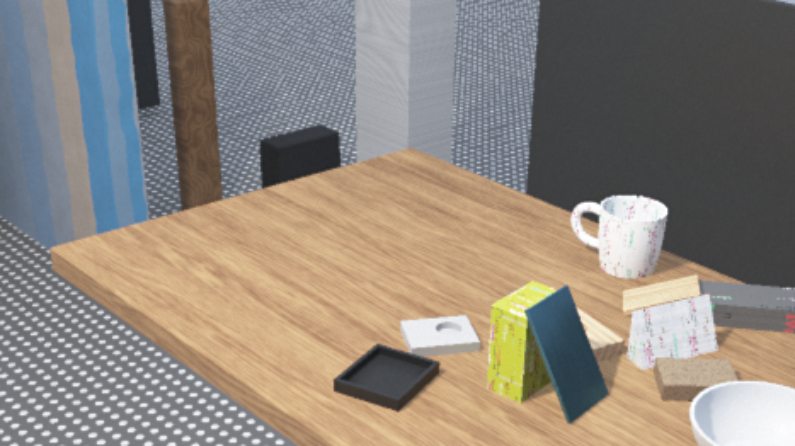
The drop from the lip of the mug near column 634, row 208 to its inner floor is 0.068 meters.
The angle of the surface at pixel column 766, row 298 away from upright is 90°.
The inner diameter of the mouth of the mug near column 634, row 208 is 0.070 meters.
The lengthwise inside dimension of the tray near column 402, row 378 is 0.066 meters.
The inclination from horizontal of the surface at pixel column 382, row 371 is 0°.
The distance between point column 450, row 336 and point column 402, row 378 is 0.080 meters.
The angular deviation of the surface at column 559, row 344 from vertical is 30°.
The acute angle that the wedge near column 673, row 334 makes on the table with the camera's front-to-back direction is 65°.
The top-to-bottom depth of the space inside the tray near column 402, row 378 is 0.008 meters.
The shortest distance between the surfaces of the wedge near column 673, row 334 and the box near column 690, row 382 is 0.009 meters.
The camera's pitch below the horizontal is 24°.
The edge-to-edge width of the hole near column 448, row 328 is 0.026 meters.
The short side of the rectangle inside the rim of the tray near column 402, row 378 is 0.058 meters.
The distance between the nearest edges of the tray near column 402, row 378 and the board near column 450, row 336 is 0.011 meters.
